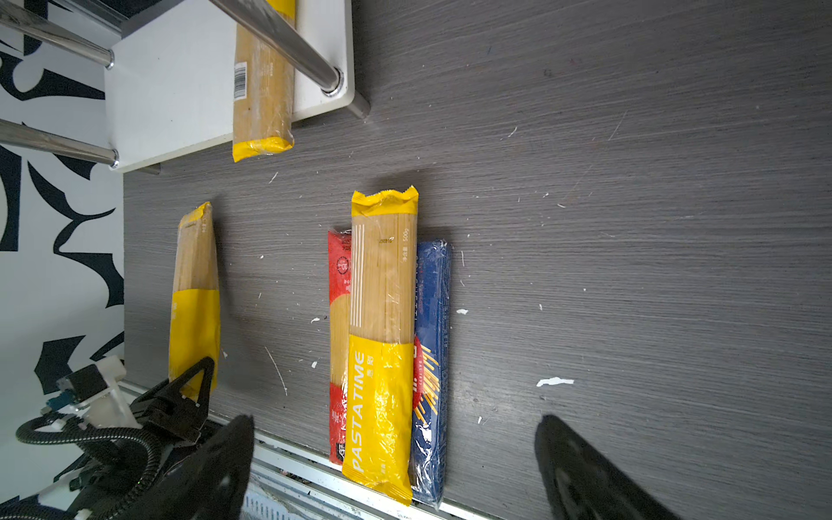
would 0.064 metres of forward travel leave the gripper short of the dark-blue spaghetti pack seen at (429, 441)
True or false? true
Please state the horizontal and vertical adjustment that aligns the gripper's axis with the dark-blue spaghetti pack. right 0.027 metres, down 0.222 metres
